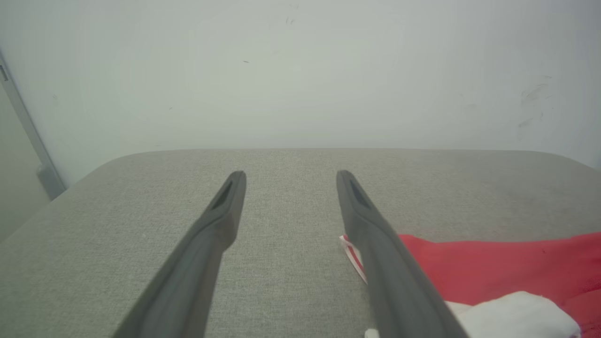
spatial distance the spot at (348, 290) to the garment at (493, 267) = 15.8 cm
the garment at (493, 267) depth from viewpoint = 23.3 cm
true distance the spot at (344, 23) to the spot at (441, 165) = 38.6 cm
depth at the spot at (308, 277) = 22.9 cm
the spot at (344, 23) range from camera = 54.4 cm
the spot at (309, 188) vs the spot at (441, 165) farther = the spot at (441, 165)
the spot at (291, 284) ↔ the spot at (309, 188) distance = 15.7 cm
